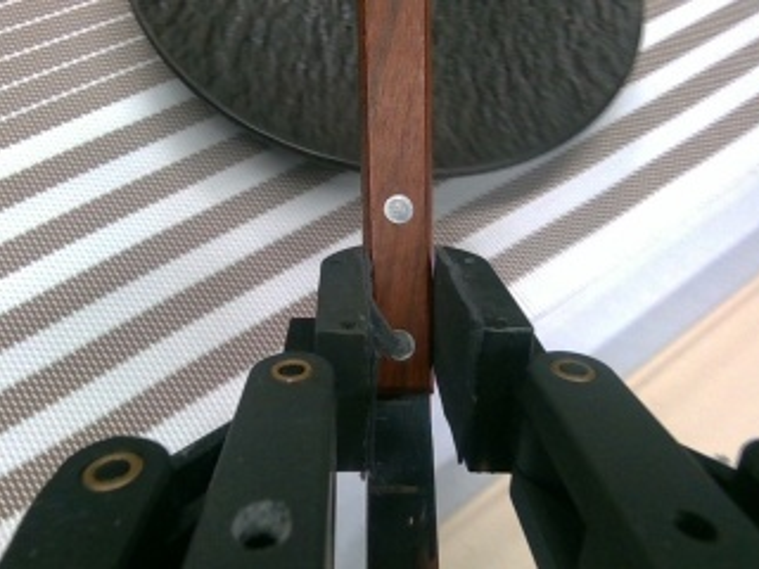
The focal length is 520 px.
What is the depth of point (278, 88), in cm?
18.2
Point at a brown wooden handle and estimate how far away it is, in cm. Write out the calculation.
Position in the image: (409, 107)
Edges: (364, 197), (430, 197)
Size in pixels = 430 − 364 = 66 px
Physical size ≈ 1.2 cm
Distance from the camera = focal length × physical size / size in pixels = 520 × 1.2 / 66 = 9.5 cm
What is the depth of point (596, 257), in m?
0.191
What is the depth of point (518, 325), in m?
0.075
